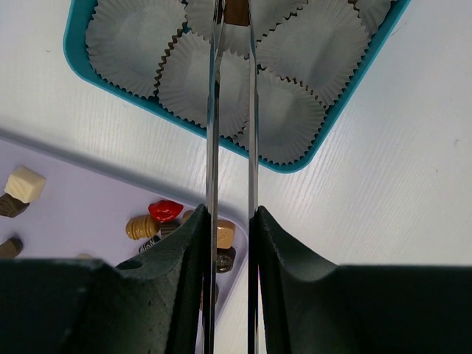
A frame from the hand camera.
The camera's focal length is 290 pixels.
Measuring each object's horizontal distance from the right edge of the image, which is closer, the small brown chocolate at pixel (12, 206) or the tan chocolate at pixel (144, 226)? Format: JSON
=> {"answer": "the tan chocolate"}
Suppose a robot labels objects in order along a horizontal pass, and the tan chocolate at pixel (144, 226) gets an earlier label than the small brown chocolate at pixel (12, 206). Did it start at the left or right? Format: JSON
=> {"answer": "right"}
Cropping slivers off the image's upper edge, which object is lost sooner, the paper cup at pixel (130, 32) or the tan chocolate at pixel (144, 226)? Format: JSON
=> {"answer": "the paper cup"}
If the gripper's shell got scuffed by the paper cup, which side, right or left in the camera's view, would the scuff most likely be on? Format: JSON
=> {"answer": "left"}
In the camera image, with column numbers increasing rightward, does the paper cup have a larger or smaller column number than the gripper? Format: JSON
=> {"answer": "smaller"}
